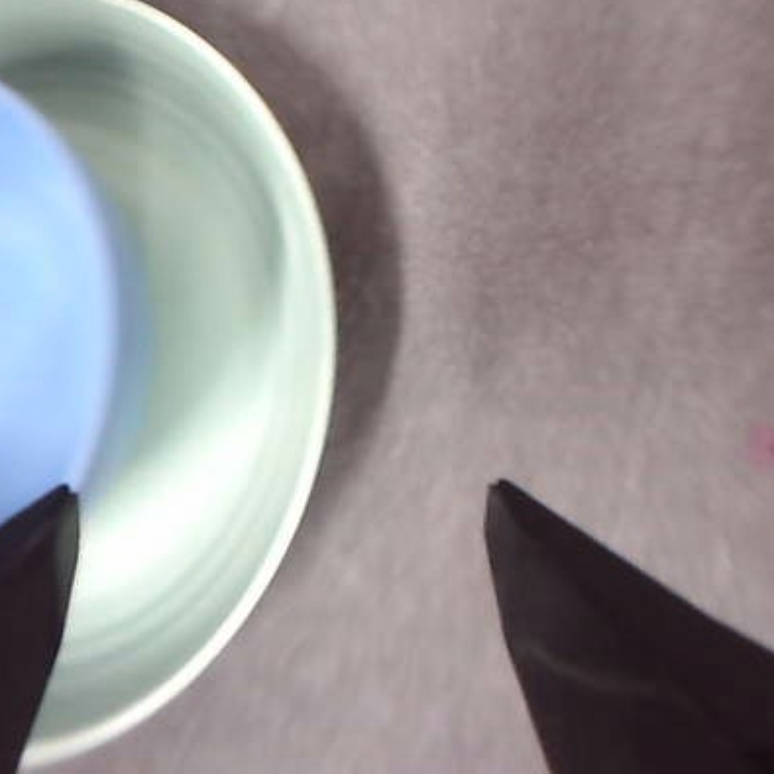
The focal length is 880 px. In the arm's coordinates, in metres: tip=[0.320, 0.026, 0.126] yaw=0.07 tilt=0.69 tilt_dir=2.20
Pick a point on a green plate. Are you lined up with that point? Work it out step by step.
Green plate: at (191, 519)
Going straight down, the gripper lands at: (442, 500)
Offset right in the image ≈ -0.062 m
Offset up in the image ≈ -0.006 m
Image right, in the arm's axes = (cos(yaw), sin(yaw)) = (cos(0.07), sin(0.07)) = (0.998, 0.070)
Image up, in the arm's axes = (-sin(yaw), cos(yaw)) = (-0.070, 0.998)
Move = offset right × image right + offset up × image up = -0.062 × (0.998, 0.070) + (-0.006) × (-0.070, 0.998) = (-0.061, -0.010) m
Target = tip + move = (0.320, 0.026) + (-0.061, -0.010) = (0.259, 0.016) m
Distance to move = √((-0.061)² + (-0.010)²) = 0.062 m
Lined up (within 0.02 m)? 0.062 ≥ 0.02, so no
